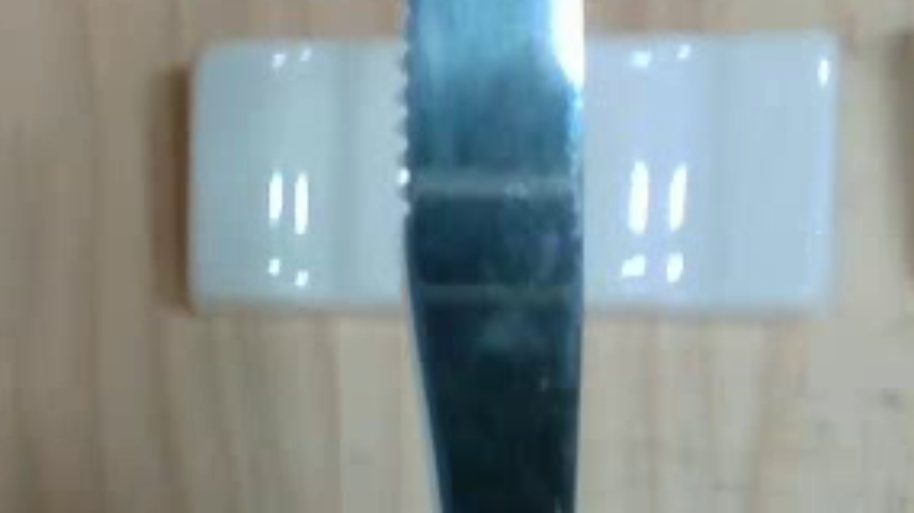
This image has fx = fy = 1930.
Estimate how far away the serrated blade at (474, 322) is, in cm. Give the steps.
Physical size ≈ 1.3 cm
Edge pixels: (415, 322), (582, 322)
Size in pixels = 582 - 415 = 167 px
Depth = focal length * physical size / size in pixels = 1930 * 1.3 / 167 = 15.0 cm
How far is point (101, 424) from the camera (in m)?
0.333
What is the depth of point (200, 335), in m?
0.332
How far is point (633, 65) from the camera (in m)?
0.306
